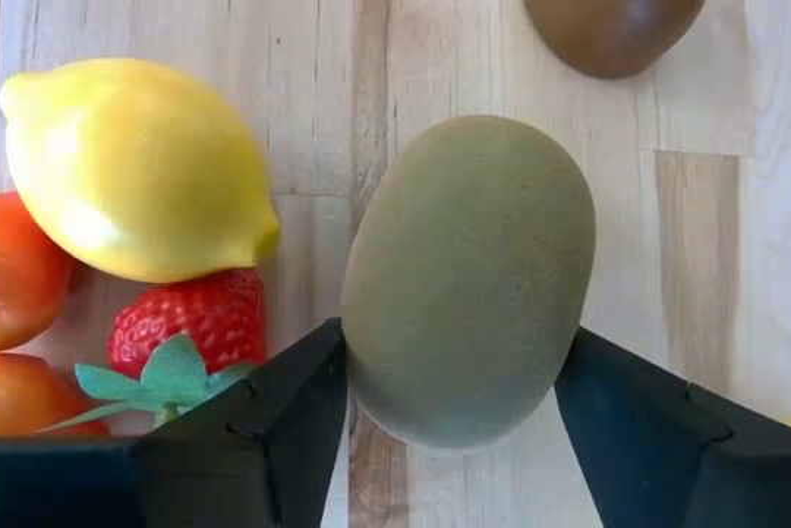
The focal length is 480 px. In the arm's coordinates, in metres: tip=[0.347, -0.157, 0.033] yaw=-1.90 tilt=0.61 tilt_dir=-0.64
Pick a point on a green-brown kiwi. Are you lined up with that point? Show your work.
Green-brown kiwi: at (470, 279)
Where the gripper would land if lowered straight down: (451, 350)
Gap right in the picture: about -0.005 m, after correcting for the viewing angle (in raw pixels, the point is right of the landing spot)
Gap up in the picture: about 0.011 m
Picture right, in the arm's axes = (cos(yaw), sin(yaw)) = (cos(-1.90), sin(-1.90)) = (-0.323, -0.946)
Picture up, in the arm's axes = (-sin(yaw), cos(yaw)) = (0.946, -0.323)
Move = gap right * picture right + gap up * picture up = -0.005 * (-0.323, -0.946) + 0.011 * (0.946, -0.323) = (0.012, 0.001) m
Goal = tip + move = (0.347, -0.157) + (0.012, 0.001) = (0.359, -0.156) m
Distance to move = sqrt(0.012^2 + 0.001^2) = 0.012 m
Lined up (within 0.02 m)? 0.012 < 0.02, so yes
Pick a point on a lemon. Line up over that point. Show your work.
Lemon: at (134, 169)
Where the gripper would land if lowered straight down: (451, 350)
Gap right in the picture: about -0.064 m
Gap up in the picture: about 0.029 m
Picture right, in the arm's axes = (cos(yaw), sin(yaw)) = (cos(-1.90), sin(-1.90)) = (-0.323, -0.946)
Picture up, in the arm's axes = (-sin(yaw), cos(yaw)) = (0.946, -0.323)
Move = gap right * picture right + gap up * picture up = -0.064 * (-0.323, -0.946) + 0.029 * (0.946, -0.323) = (0.048, 0.051) m
Goal = tip + move = (0.347, -0.157) + (0.048, 0.051) = (0.395, -0.106) m
Distance to move = sqrt(0.048^2 + 0.051^2) = 0.070 m
Lined up already (within 0.02 m)? 0.070 >= 0.02, so no
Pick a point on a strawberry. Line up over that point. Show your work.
Strawberry: at (186, 330)
Where the gripper would land if lowered straight down: (451, 350)
Gap right in the picture: about -0.055 m
Gap up in the picture: about 0.002 m
Picture right, in the arm's axes = (cos(yaw), sin(yaw)) = (cos(-1.90), sin(-1.90)) = (-0.323, -0.946)
Picture up, in the arm's axes = (-sin(yaw), cos(yaw)) = (0.946, -0.323)
Move = gap right * picture right + gap up * picture up = -0.055 * (-0.323, -0.946) + 0.002 * (0.946, -0.323) = (0.020, 0.051) m
Goal = tip + move = (0.347, -0.157) + (0.020, 0.051) = (0.367, -0.106) m
Distance to move = sqrt(0.020^2 + 0.051^2) = 0.055 m
Lined up already (within 0.02 m)? 0.055 >= 0.02, so no
